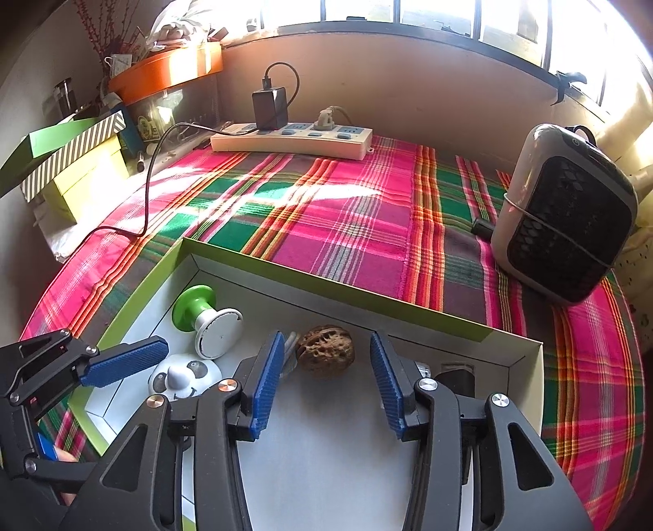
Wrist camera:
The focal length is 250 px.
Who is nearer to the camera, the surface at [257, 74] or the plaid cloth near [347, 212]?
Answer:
The plaid cloth near [347, 212]
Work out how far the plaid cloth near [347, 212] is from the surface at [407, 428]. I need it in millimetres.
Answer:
193 mm
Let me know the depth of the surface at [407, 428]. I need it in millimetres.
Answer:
63 mm
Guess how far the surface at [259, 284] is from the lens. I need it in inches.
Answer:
6.3 in
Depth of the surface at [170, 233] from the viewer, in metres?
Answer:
0.217 m
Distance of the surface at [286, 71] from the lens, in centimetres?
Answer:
37.7 cm
